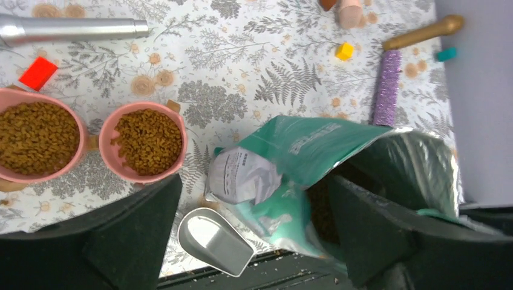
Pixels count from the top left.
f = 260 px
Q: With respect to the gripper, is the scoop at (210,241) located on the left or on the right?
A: Left.
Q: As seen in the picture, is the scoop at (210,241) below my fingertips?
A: Yep.
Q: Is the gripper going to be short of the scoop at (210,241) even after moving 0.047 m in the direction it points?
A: Yep.
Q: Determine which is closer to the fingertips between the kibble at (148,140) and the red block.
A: The kibble.
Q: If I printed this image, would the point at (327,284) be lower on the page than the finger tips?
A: Yep.
